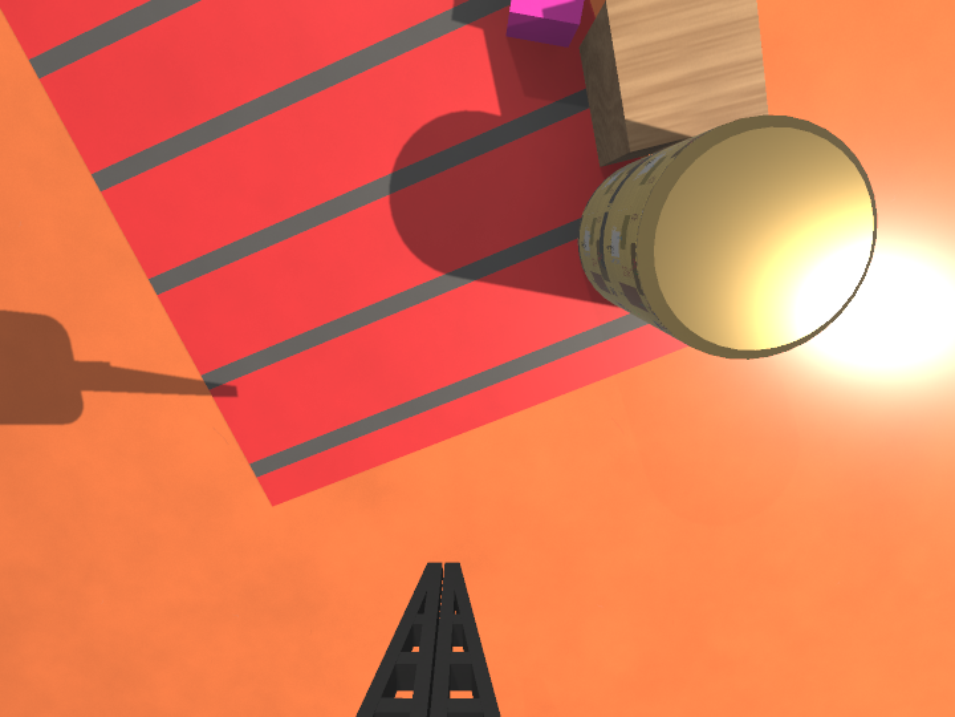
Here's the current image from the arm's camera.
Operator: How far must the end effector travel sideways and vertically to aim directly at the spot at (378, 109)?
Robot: 1.4 inches left, 5.9 inches up.
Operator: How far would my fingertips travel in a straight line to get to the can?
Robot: 5.3 inches.
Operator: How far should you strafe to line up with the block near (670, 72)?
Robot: 3.3 inches right.
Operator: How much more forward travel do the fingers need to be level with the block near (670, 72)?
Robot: 3.3 inches.
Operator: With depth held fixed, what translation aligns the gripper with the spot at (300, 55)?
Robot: 2.8 inches left, 6.8 inches up.
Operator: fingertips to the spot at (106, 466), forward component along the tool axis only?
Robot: 5.2 inches.
